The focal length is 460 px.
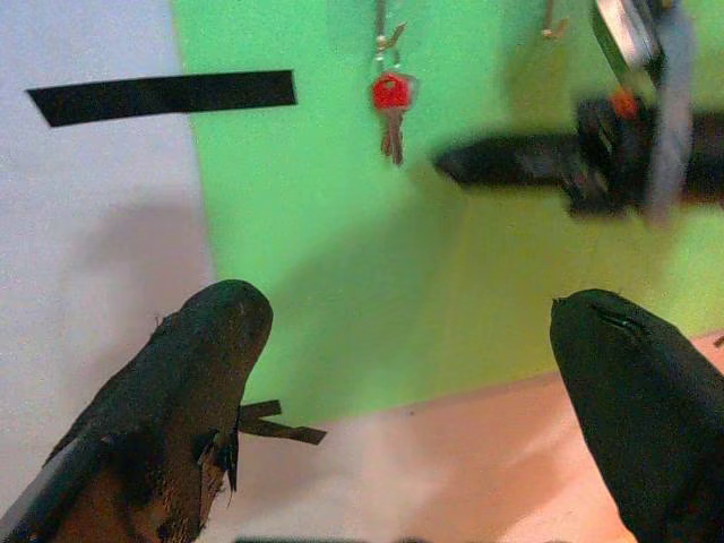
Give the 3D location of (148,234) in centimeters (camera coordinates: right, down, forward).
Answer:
(-11.4, -1.9, 24.2)

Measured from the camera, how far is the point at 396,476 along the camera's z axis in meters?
0.43

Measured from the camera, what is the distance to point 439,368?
14.29 inches

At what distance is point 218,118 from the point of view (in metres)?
0.22

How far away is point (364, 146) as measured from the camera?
0.816 feet

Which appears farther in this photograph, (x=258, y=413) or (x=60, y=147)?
(x=258, y=413)

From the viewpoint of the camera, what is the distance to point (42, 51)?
0.618 ft

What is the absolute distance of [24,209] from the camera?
0.716 ft

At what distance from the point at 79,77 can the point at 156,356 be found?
7.25 inches

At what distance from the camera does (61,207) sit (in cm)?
22.3

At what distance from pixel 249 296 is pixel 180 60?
0.530ft

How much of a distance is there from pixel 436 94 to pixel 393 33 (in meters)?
0.04

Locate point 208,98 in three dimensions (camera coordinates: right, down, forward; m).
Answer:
(-0.074, -0.081, 0.216)

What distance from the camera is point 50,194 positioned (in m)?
0.22

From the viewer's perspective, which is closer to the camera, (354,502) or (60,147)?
(60,147)

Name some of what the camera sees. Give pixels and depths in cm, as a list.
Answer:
- red tag (389, 96): 23.5 cm

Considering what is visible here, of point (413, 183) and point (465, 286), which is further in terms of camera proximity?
point (465, 286)

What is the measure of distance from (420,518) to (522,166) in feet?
1.34
